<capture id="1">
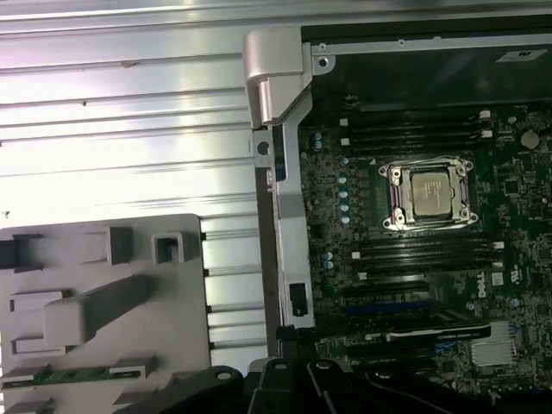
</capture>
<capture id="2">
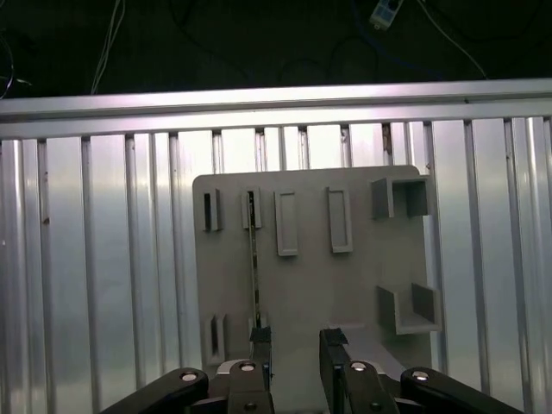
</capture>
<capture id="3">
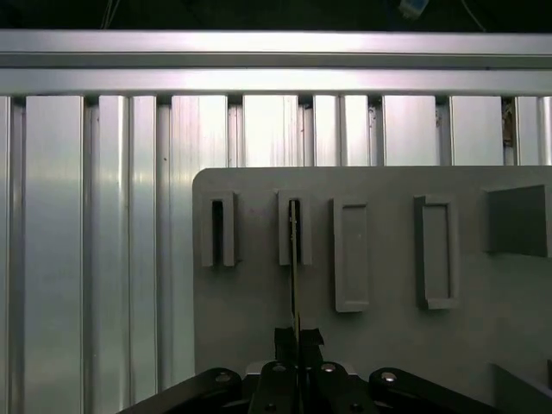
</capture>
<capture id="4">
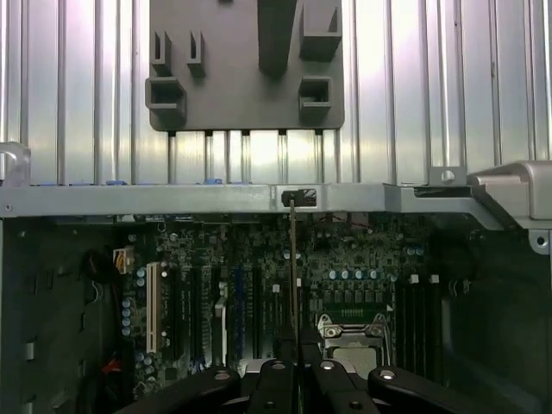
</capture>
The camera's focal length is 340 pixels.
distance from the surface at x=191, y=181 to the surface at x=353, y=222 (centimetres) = 17.5
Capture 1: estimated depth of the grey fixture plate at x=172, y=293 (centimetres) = 36.3
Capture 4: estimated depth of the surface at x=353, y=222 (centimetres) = 32.1
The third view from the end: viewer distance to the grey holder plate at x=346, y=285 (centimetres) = 30.6
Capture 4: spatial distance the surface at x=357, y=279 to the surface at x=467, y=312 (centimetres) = 10.2
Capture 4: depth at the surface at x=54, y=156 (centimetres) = 36.4
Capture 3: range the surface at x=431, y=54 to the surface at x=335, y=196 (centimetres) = 10.3
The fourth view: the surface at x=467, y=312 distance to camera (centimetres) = 30.7
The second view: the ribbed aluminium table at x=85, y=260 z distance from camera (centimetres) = 30.7
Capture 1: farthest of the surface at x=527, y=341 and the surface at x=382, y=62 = surface at x=527, y=341
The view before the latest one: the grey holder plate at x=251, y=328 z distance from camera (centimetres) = 17.9
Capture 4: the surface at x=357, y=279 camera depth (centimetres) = 34.5
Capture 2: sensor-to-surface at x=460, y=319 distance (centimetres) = 31.7
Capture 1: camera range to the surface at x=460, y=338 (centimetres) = 28.8
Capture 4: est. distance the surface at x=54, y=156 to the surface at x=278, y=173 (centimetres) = 24.2
